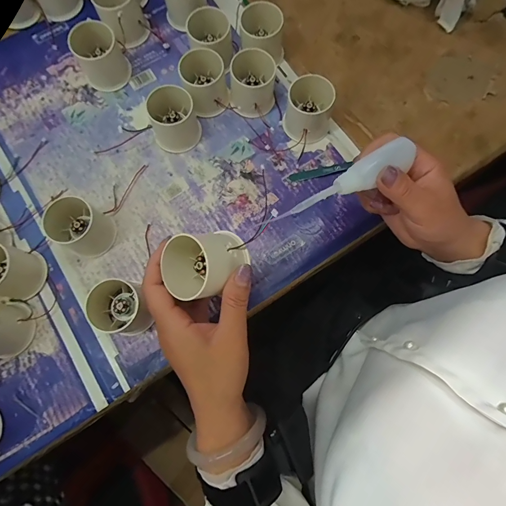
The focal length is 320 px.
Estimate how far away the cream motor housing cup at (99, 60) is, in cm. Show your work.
Endpoints: (80, 22), (119, 89)
Actual size ~ 9.2 cm
Size in pixels = sqrt((119 - 80)**2 + (89 - 22)**2) = 78 px
Depth = focal length * actual size / size in pixels = 320 * 9.2 / 78 = 37.7 cm
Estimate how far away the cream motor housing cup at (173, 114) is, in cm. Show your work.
Endpoints: (162, 85), (185, 152)
Actual size ~ 8.0 cm
Size in pixels = sqrt((185 - 162)**2 + (152 - 85)**2) = 71 px
Depth = focal length * actual size / size in pixels = 320 * 8.0 / 71 = 36.1 cm
